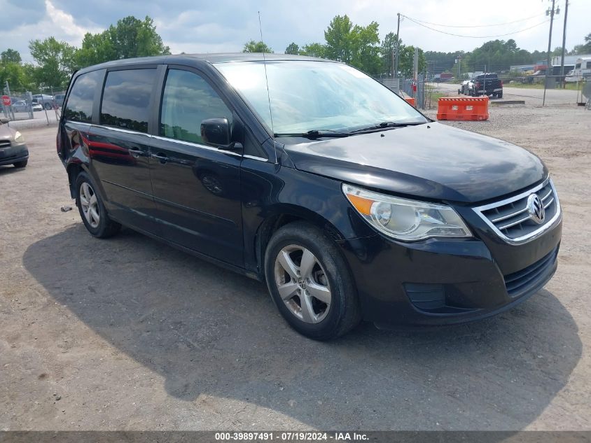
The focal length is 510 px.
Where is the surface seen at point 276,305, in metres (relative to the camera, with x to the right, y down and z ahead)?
(-0.14, 0.61, 3.70)

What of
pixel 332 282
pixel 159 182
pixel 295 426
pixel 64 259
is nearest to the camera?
pixel 295 426

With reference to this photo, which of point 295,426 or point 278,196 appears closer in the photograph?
point 295,426

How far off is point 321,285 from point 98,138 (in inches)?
127

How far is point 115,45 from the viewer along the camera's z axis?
6842 cm

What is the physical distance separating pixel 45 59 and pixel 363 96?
65.5 meters

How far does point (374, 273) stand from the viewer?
292 cm

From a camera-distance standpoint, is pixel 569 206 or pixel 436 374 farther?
pixel 569 206

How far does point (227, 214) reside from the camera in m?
3.76

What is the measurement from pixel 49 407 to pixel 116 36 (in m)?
73.9

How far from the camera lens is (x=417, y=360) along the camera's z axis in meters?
3.16

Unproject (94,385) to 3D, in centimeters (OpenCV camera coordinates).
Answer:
(-123, 100, 308)

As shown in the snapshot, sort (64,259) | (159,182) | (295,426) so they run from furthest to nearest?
(64,259) → (159,182) → (295,426)

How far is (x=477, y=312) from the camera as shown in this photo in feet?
9.51

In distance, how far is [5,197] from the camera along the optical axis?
860 cm

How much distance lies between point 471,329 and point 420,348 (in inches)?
16.7

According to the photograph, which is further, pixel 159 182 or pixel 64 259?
pixel 64 259

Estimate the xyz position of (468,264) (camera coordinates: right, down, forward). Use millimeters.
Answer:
(953, 239, 2784)

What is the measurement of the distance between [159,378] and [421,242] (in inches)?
70.4

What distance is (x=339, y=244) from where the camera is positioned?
9.93 ft

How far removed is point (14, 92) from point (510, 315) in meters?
44.5

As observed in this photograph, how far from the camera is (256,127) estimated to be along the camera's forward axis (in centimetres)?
354

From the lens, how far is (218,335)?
3599mm
